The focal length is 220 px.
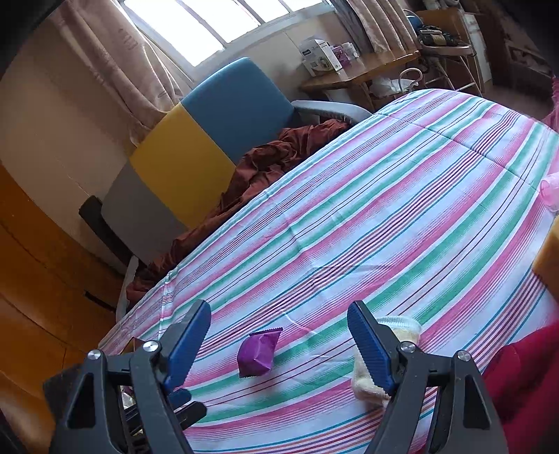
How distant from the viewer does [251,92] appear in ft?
2.505

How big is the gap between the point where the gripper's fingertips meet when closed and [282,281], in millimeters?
167

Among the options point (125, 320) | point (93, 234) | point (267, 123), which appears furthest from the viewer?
point (93, 234)

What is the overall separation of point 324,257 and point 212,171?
2.593ft

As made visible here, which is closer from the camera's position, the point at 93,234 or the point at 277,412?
the point at 277,412

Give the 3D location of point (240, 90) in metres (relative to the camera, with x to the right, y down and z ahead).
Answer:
(-0.166, -0.676, 0.754)

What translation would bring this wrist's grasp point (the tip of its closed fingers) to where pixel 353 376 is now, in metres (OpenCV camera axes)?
(0.060, 0.070, 0.014)

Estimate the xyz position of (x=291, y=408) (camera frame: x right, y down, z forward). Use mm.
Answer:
(14, 170, 177)

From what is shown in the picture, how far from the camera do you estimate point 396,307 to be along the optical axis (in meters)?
0.185

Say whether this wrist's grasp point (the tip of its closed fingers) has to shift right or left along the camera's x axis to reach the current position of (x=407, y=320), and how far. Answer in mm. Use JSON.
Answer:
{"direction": "right", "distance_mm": 105}

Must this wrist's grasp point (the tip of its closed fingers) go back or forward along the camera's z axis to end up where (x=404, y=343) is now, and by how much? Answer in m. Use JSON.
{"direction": "back", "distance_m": 0.057}

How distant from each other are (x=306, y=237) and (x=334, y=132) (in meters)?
0.385

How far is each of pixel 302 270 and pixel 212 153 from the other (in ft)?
2.586

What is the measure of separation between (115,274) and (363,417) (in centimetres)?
177.2

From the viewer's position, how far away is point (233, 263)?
38.2cm

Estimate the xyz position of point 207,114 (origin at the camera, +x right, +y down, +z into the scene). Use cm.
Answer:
(-30.8, -57.2, 77.9)

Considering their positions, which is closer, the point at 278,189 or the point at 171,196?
the point at 278,189

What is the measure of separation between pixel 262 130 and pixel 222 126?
0.583 ft

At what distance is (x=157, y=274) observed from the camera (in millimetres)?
625

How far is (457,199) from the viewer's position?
0.647 ft

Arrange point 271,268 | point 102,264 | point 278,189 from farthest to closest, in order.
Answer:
point 102,264 → point 278,189 → point 271,268

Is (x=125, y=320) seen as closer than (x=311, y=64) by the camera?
Yes

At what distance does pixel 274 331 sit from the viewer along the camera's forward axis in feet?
0.746

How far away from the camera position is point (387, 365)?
6.6 centimetres

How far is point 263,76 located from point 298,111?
0.237m

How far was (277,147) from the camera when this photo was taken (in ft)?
1.976

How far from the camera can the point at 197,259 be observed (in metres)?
0.472
